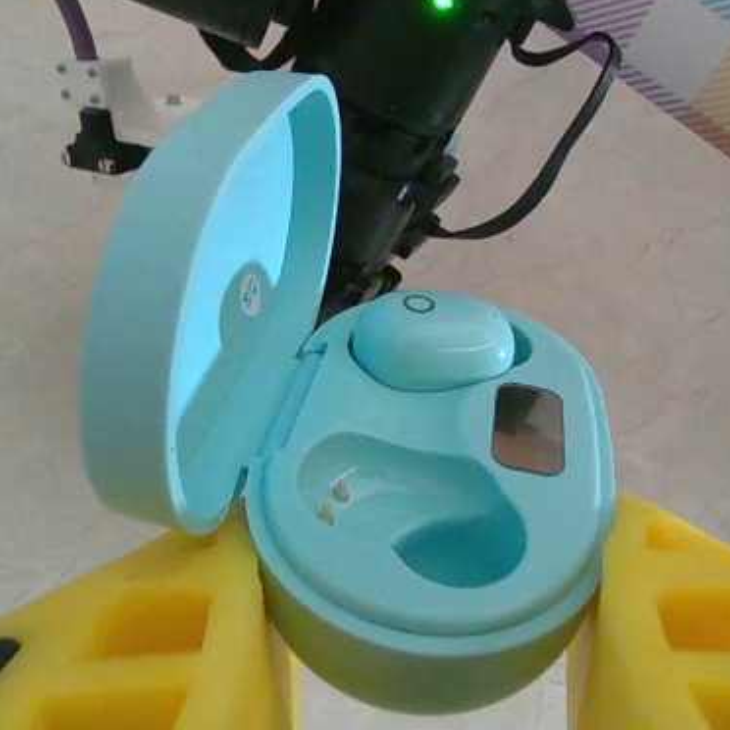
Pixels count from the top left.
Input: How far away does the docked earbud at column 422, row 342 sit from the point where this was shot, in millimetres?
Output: That's 96 millimetres.
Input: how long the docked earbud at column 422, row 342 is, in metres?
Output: Roughly 0.021 metres.
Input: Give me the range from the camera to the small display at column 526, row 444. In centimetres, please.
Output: Close to 8.8 centimetres.
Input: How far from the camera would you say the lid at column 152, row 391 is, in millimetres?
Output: About 61 millimetres.
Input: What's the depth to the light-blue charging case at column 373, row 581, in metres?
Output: The depth is 0.069 metres.
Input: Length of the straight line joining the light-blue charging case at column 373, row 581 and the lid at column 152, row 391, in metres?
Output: My estimate is 0.026 metres.
